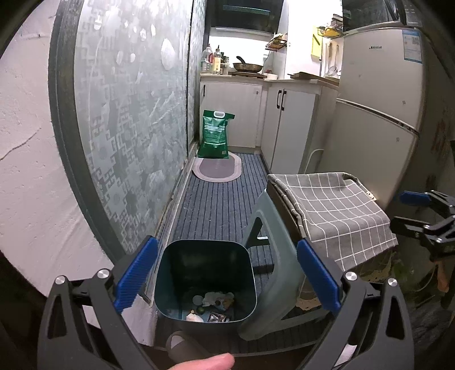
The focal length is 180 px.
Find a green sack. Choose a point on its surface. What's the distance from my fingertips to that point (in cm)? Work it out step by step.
Where the fingertips would meet: at (225, 234), depth ~ 13.1 cm
Green sack: at (213, 147), depth ~ 146.9 cm
Ahead = object depth - fingertip depth = 146.9 - 13.1 = 133.8 cm
Right of the fingertips ~ -9.8 cm
Down from the fingertips ~ -39.3 cm
Distance = sqrt(ahead**2 + right**2 + down**2) = sqrt(133.8**2 + (-9.8)**2 + (-39.3)**2) = 139.8 cm
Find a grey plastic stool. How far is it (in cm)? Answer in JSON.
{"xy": [277, 299], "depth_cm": 29.0}
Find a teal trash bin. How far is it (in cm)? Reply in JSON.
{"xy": [193, 267], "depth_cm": 50.0}
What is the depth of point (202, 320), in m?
0.464
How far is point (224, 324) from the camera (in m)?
0.276
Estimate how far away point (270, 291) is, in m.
0.309
